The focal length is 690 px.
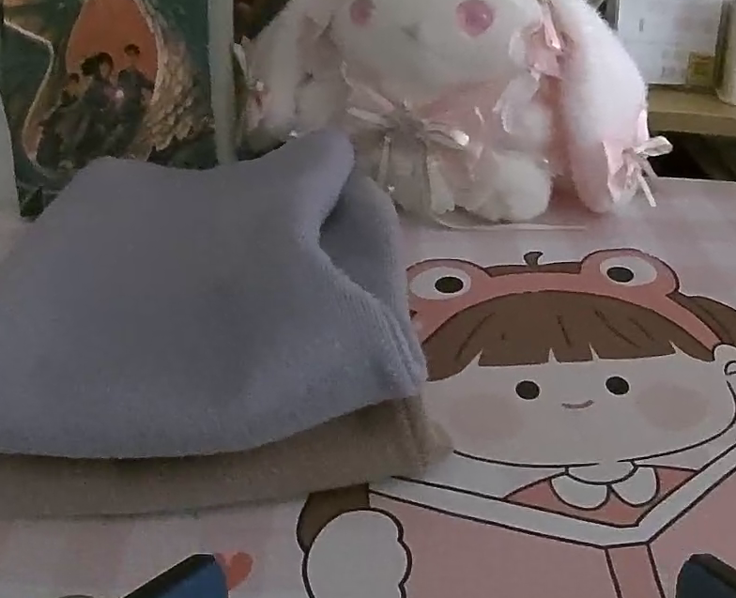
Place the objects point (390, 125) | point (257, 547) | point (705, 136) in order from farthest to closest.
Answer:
point (705, 136) > point (390, 125) > point (257, 547)

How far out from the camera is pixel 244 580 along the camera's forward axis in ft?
0.681

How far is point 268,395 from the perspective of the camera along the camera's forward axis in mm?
205

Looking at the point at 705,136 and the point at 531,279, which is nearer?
the point at 531,279

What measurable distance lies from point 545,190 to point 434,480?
0.644 feet

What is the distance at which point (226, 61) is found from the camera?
41.1 cm

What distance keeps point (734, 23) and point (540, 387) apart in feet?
1.106

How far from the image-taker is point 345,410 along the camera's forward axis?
0.205 meters

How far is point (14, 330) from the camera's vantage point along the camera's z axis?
0.241 metres

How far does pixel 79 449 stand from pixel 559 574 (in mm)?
156

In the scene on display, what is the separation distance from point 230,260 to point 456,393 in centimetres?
10.1

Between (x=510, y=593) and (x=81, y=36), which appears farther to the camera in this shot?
(x=81, y=36)

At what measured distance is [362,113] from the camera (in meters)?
0.375

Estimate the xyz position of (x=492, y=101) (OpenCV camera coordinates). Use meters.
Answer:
(0.062, -0.103, 0.349)

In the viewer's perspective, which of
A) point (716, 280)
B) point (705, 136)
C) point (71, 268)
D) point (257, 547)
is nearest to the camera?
point (257, 547)

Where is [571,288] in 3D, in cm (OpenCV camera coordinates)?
(9.7, -0.6, 32.8)

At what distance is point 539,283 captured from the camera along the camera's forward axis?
0.334 m

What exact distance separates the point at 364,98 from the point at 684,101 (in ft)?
0.772

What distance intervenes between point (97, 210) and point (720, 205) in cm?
35.8

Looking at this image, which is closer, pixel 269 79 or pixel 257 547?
pixel 257 547

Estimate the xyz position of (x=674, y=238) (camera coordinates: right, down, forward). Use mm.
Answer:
(169, -37, 363)

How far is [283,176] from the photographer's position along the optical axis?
0.315 metres

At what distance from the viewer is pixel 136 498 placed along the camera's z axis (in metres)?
0.224
